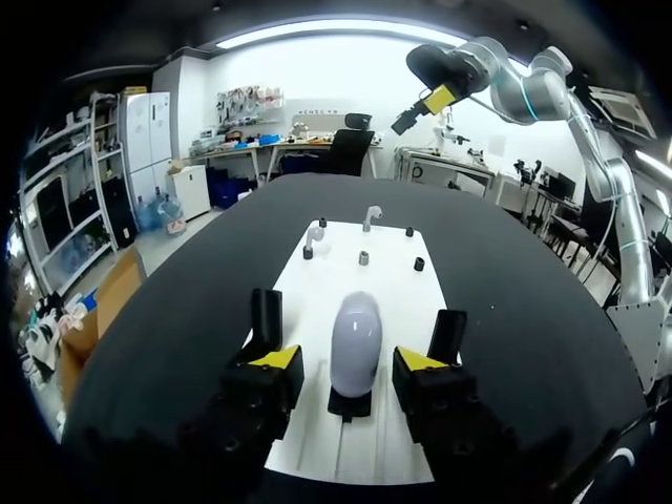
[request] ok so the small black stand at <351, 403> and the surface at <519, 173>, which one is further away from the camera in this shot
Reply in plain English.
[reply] Looks like the surface at <519, 173>.
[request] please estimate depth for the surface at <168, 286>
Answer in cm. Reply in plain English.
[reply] 19.0 centimetres or so.
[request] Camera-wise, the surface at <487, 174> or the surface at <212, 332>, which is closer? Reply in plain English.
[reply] It looks like the surface at <212, 332> is nearer.
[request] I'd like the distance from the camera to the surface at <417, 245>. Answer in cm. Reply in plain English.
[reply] Roughly 27.9 centimetres from the viewpoint.
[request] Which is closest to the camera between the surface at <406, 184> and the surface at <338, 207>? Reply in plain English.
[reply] The surface at <338, 207>, it seems.
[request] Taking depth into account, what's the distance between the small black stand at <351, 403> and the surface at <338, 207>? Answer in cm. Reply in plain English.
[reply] Approximately 34.8 centimetres.
